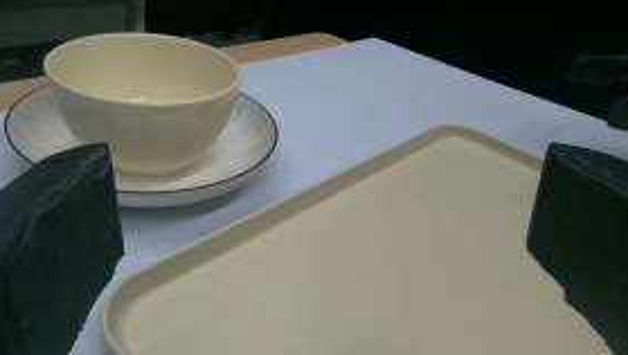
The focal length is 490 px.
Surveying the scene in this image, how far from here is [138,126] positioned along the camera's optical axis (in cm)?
26.9

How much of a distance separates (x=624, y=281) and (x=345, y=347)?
6.79 inches

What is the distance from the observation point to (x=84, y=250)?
76 mm

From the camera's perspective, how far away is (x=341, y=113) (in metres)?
0.479

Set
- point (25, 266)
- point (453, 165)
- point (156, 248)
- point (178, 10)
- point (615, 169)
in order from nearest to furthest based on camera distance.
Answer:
point (25, 266) → point (615, 169) → point (156, 248) → point (453, 165) → point (178, 10)

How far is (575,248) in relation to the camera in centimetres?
8.6

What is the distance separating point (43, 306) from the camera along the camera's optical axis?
65mm

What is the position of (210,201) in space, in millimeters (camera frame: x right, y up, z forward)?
(-68, -16, 316)

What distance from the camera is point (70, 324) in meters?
0.072

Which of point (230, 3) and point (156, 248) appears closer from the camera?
point (156, 248)

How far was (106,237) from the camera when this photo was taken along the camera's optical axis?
0.084m

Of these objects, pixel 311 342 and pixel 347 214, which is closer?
pixel 311 342

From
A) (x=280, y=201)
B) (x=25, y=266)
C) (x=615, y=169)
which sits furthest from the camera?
(x=280, y=201)

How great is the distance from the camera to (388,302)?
0.866ft

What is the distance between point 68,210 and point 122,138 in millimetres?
217

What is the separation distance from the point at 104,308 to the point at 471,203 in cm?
26.9

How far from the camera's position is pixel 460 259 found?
1.013 ft

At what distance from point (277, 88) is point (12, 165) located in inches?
10.53

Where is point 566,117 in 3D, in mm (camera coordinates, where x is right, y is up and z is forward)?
(287, 68, 571)

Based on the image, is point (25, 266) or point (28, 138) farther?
point (28, 138)

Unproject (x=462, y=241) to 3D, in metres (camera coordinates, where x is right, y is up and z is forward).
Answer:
(0.098, -0.043, 0.327)

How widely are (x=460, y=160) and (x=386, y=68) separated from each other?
0.763 ft

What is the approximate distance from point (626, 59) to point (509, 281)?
0.260 metres
